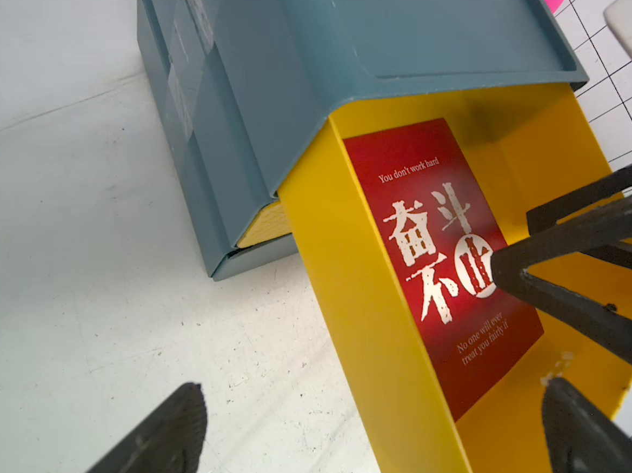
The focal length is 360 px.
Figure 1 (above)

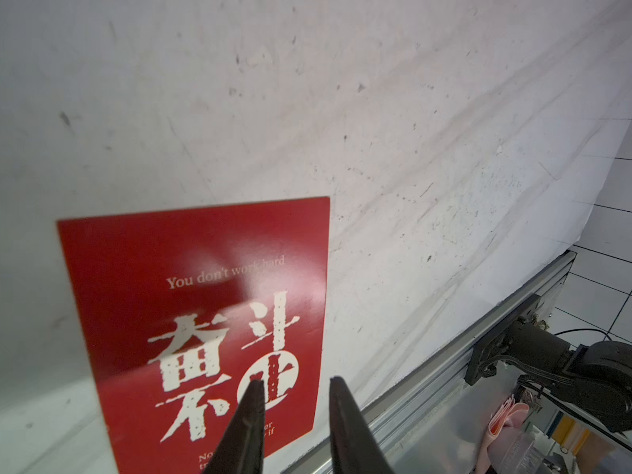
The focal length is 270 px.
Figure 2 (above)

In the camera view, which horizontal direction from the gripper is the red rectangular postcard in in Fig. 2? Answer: Left.
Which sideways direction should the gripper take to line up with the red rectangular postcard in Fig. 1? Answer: Right.
